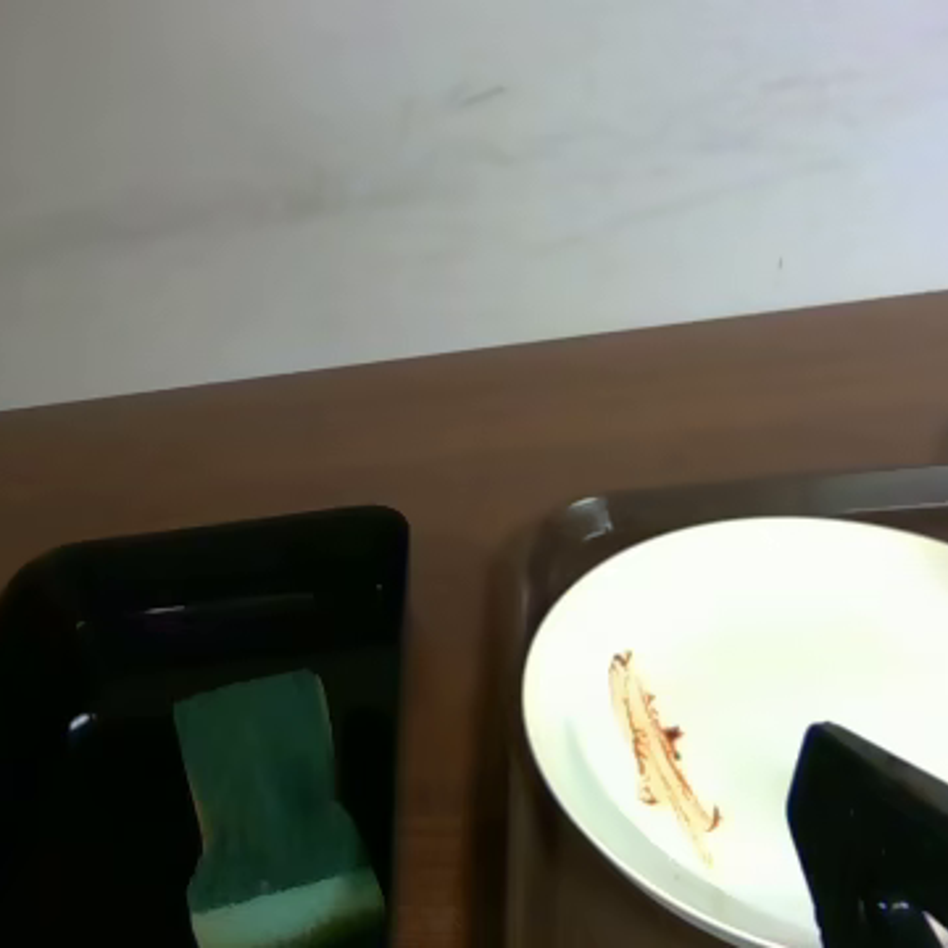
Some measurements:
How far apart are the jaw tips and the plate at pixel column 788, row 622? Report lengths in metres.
about 0.281 metres
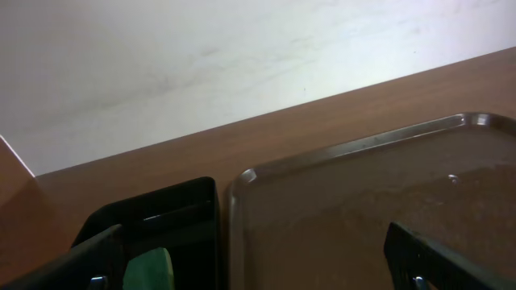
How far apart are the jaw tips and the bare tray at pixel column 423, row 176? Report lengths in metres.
about 0.316 metres
